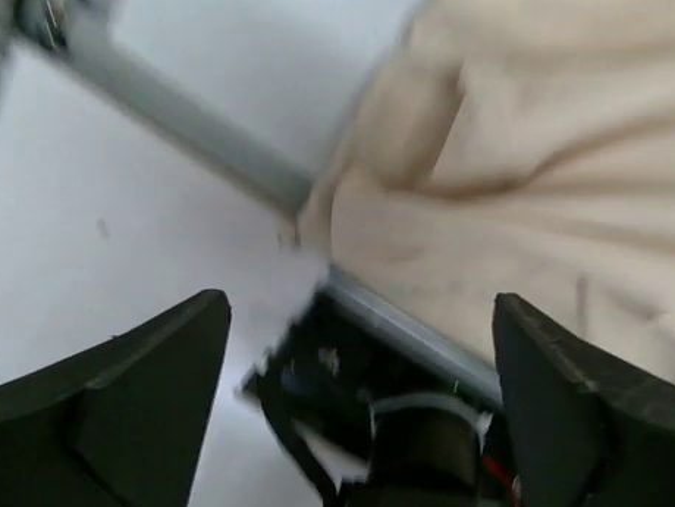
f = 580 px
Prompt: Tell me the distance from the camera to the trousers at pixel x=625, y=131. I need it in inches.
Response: The depth is 9.7 inches.

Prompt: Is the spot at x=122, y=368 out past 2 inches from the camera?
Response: yes

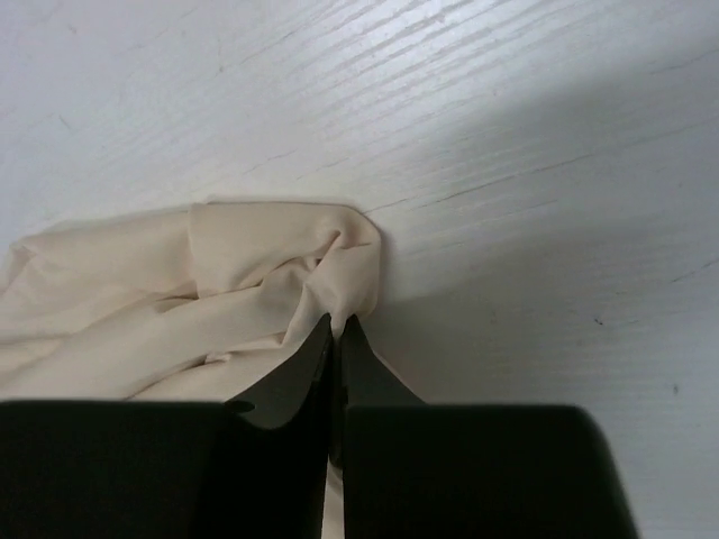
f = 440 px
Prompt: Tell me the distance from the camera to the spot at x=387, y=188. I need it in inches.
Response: The depth is 4.8 inches.

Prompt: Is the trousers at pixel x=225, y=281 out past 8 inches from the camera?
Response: no

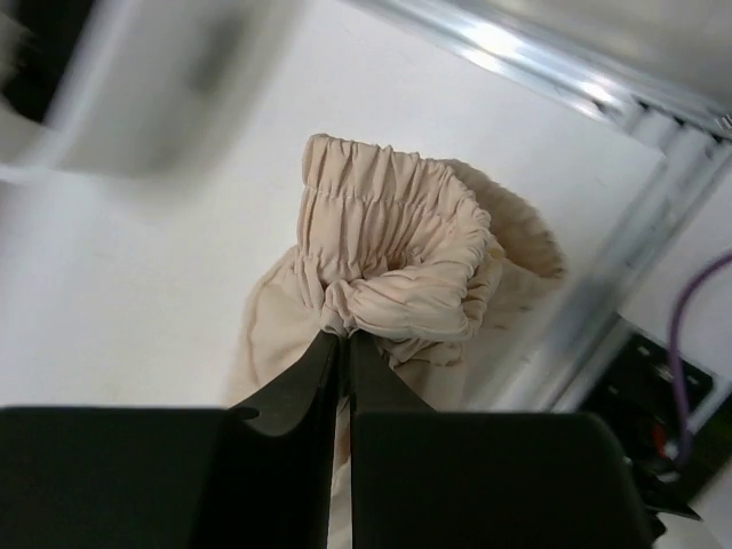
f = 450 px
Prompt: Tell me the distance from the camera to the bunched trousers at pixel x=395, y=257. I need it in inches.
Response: The depth is 5.7 inches.

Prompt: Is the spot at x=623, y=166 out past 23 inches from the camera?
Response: no

